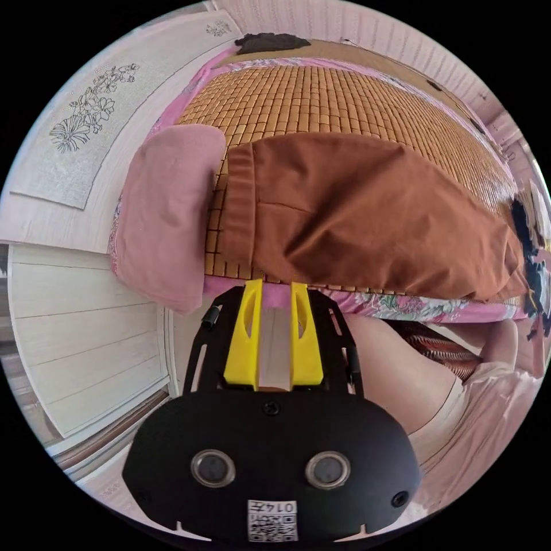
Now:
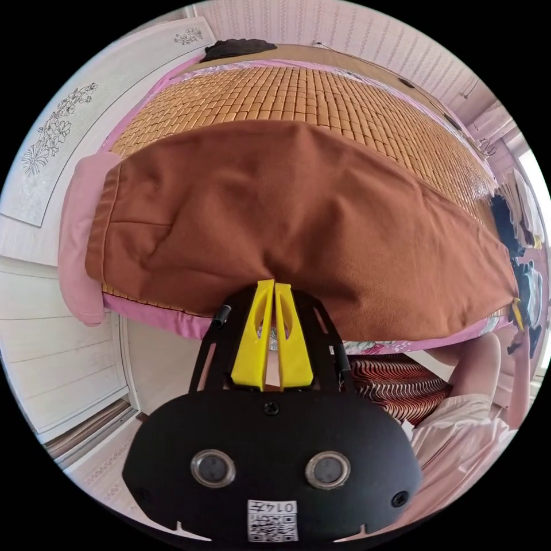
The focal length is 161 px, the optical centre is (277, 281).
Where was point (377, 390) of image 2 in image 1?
[435, 354]
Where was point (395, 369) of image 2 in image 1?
[440, 343]
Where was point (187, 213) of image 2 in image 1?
[344, 209]
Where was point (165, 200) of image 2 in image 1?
[320, 193]
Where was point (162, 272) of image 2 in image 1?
[317, 255]
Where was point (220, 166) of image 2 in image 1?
[364, 175]
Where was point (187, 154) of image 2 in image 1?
[334, 157]
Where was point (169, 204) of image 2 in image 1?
[326, 197]
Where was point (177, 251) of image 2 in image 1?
[336, 237]
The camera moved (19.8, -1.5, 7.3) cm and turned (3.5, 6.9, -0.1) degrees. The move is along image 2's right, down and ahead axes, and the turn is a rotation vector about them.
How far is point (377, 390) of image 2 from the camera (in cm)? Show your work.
Match in image 1: (435, 354)
Lens distortion: too large to triangulate
Depth by eye ≈ 28.7 cm
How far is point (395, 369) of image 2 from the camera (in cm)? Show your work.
Match in image 1: (440, 343)
Lens distortion: too large to triangulate
Depth by eye ≈ 37.0 cm
